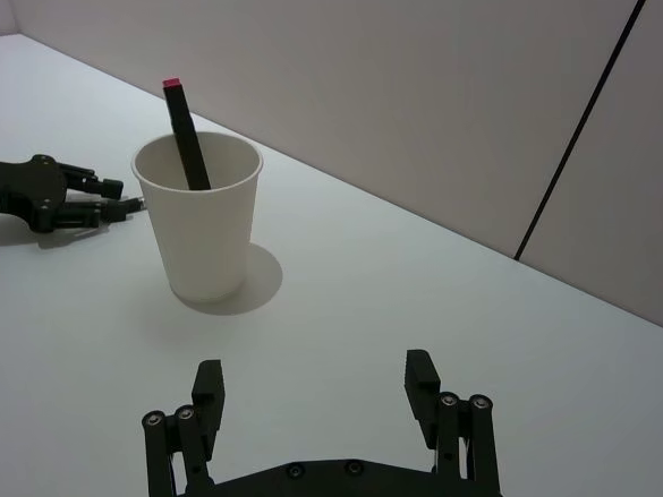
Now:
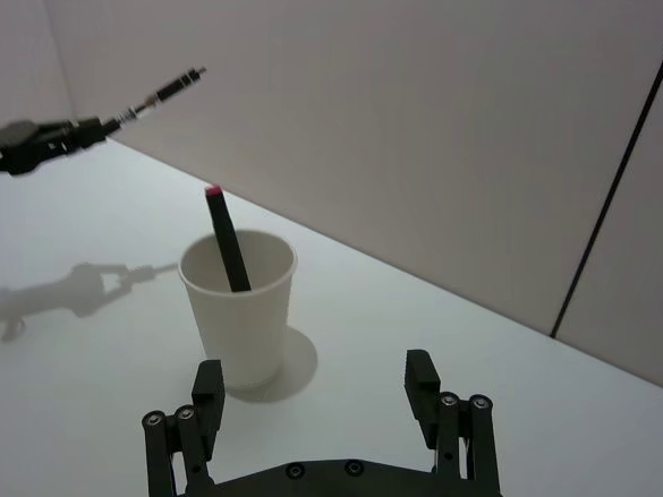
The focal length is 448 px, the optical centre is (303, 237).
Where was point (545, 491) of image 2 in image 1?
[502, 397]
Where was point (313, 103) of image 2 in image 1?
[284, 6]
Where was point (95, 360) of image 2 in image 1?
[42, 271]
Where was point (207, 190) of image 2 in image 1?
[165, 82]
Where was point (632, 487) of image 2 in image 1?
[582, 392]
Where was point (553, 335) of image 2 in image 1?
[517, 258]
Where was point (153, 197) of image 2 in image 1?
[107, 112]
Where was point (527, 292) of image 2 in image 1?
[496, 214]
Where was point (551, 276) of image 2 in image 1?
[521, 197]
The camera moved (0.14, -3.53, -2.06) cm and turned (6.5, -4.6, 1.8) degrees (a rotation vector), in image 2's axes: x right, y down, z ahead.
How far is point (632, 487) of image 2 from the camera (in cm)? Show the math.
In image 1: (582, 392)
Lens distortion: small
Without the rotation = (582, 392) rotated by (-6.5, 4.6, -1.8) degrees = (656, 452)
Shift in y = 452 - 487 = -35 px
Pixels from centre = 452 - 237 = 215 px
Depth = (focal length * move down - pixels from centre * move ahead) / shift = (448 * (-3.53) - 215 * (-2.06)) / (-35) = (-1581.44 - (-442.9)) / (-35) = -1138.54 / (-35) = 32.5 cm
